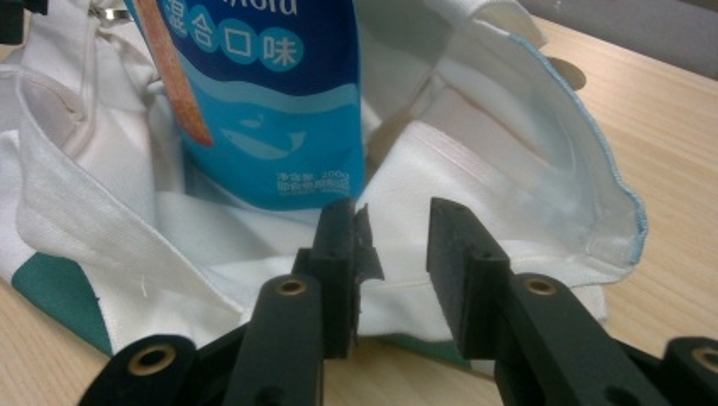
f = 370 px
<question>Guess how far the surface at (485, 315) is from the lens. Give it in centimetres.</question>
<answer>It's 7.5cm away.</answer>
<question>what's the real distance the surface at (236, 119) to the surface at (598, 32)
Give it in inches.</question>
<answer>Best guess: 81.7in.</answer>
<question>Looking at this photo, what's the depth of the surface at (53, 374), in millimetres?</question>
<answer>Looks like 153mm.</answer>
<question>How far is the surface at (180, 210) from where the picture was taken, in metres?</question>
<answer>Depth: 0.181m.</answer>
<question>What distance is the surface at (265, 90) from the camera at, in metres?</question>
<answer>That's 0.143m.</answer>
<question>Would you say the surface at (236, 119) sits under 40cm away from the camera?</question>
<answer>Yes.</answer>
